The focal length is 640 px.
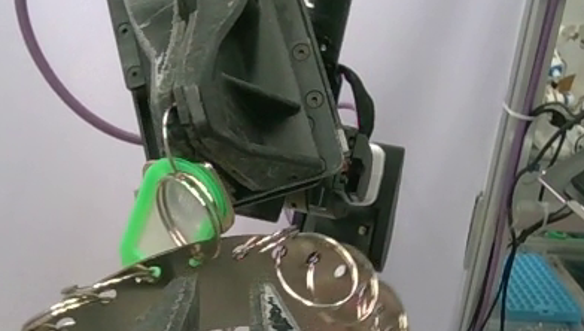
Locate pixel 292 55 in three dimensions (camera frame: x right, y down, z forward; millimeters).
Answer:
(0, -39, 232)

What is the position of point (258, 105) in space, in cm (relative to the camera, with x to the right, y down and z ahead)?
(-1.1, -1.9, 20.3)

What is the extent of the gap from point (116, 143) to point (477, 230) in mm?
451

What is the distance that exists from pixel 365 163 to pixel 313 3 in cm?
10.8

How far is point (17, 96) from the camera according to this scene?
74.6cm

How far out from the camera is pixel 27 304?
2.768 feet

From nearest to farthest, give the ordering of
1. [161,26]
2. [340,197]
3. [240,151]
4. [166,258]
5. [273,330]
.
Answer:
[273,330] → [166,258] → [240,151] → [161,26] → [340,197]

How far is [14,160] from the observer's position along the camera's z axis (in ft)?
2.536

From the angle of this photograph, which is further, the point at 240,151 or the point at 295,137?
the point at 295,137

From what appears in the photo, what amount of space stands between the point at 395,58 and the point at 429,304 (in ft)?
1.094

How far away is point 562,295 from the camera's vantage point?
1.140 meters

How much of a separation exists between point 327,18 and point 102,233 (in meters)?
0.576

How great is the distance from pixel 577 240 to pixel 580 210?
786 millimetres

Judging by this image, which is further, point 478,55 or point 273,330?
point 478,55

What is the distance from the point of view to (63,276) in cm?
83.1

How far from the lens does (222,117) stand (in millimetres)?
163

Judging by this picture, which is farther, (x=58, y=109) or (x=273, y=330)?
(x=58, y=109)

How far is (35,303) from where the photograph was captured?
2.765 ft

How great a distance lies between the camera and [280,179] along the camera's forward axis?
201 millimetres

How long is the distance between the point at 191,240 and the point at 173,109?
3.2cm

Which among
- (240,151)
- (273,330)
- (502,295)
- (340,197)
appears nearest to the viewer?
(273,330)

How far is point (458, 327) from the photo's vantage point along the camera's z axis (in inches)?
33.39

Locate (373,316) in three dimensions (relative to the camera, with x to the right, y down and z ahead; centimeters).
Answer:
(2.0, 3.8, 16.0)
